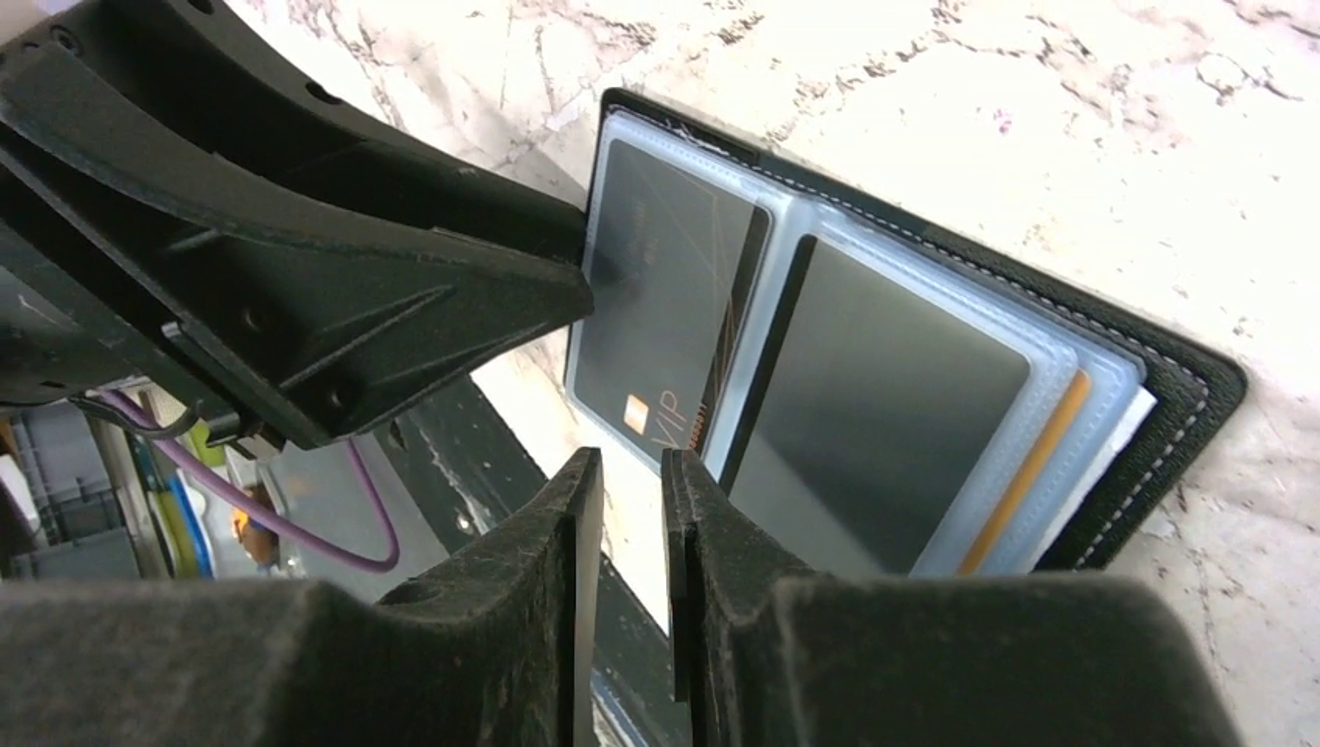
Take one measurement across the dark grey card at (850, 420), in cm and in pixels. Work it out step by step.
Actual size ≈ 5.3 cm
Edges: (758, 368), (962, 484)
Apparent size = √((962 − 758)² + (484 − 368)²) = 235 px
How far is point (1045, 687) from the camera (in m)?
0.031
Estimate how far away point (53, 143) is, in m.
0.118
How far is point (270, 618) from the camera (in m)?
0.032
